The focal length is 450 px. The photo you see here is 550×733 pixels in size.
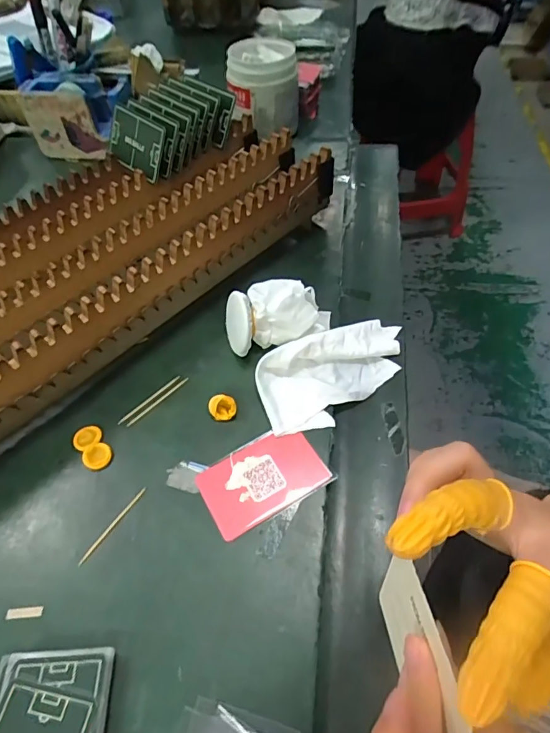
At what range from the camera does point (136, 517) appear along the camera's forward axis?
0.32 meters

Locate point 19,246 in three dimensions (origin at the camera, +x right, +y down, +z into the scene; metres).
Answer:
(-0.219, -0.103, 0.384)

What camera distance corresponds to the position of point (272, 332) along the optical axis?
15.10 inches

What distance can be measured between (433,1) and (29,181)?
3.090 ft

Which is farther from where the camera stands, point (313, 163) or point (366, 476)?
point (313, 163)

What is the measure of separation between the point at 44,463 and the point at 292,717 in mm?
238

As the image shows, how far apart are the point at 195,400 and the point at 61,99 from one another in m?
0.42

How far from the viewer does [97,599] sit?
286 millimetres

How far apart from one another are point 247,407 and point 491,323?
1.21 m

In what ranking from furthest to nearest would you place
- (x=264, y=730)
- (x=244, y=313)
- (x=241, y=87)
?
(x=241, y=87)
(x=244, y=313)
(x=264, y=730)

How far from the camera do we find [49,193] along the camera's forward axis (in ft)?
1.40

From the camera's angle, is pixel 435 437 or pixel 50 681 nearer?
pixel 50 681

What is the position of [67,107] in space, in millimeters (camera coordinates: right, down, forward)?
(-248, -309, 534)

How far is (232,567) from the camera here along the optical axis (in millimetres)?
293

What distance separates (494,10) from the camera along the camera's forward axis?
3.373 ft

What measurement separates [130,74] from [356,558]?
645 millimetres

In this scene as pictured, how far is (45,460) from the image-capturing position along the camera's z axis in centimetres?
34.3

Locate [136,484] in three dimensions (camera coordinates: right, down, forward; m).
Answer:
(-0.101, 0.086, 0.329)

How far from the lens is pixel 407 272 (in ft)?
4.80

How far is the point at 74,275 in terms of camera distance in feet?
1.22

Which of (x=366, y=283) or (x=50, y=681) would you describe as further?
(x=366, y=283)

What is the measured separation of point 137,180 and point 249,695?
42.4 centimetres

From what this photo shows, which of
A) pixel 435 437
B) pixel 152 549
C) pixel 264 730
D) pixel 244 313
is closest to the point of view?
pixel 264 730
